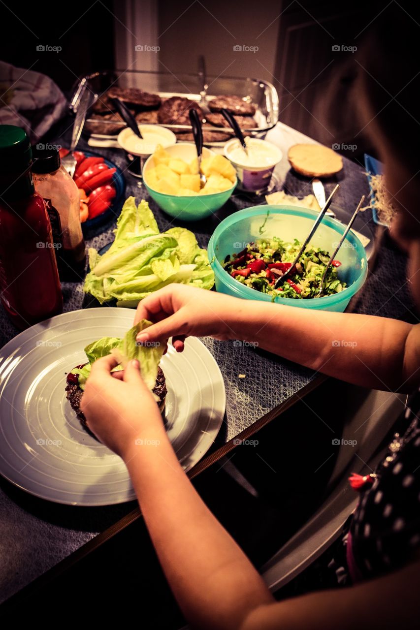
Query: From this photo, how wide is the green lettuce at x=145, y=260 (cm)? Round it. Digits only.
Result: 15
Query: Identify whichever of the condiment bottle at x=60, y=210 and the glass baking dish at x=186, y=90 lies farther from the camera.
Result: glass baking dish
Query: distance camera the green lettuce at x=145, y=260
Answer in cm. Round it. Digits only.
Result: 72
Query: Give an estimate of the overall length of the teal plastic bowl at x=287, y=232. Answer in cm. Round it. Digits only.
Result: 21
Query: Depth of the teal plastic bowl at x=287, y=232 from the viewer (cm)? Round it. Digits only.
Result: 77
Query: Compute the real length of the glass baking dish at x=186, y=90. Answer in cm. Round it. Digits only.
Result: 40
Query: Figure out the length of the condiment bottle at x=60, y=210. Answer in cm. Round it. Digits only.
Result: 16
